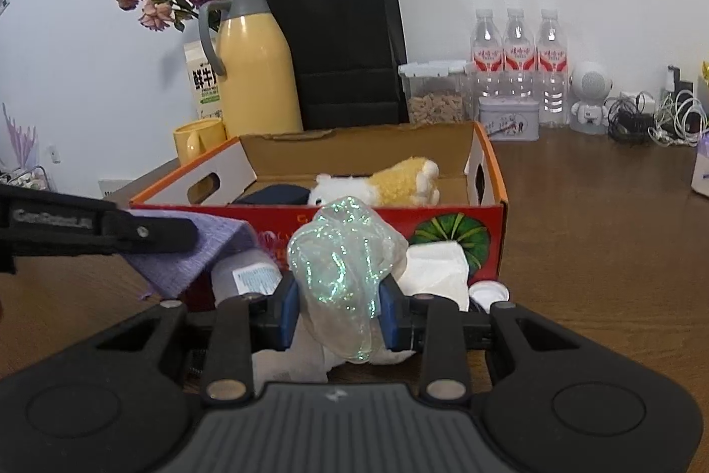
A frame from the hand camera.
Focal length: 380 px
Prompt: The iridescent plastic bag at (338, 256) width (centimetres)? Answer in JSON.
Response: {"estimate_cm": 3}

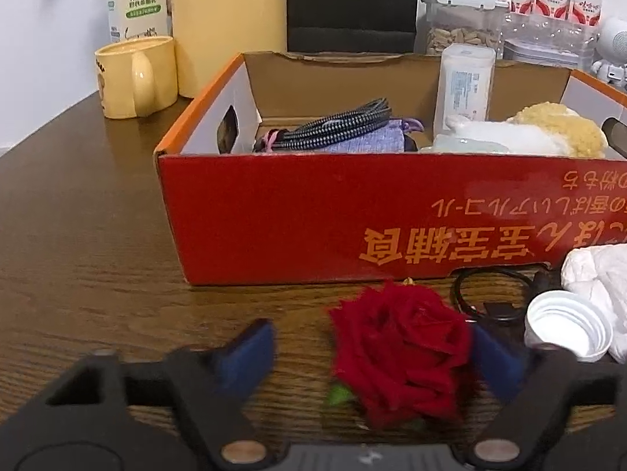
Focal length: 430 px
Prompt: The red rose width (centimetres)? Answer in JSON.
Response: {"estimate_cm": 4}

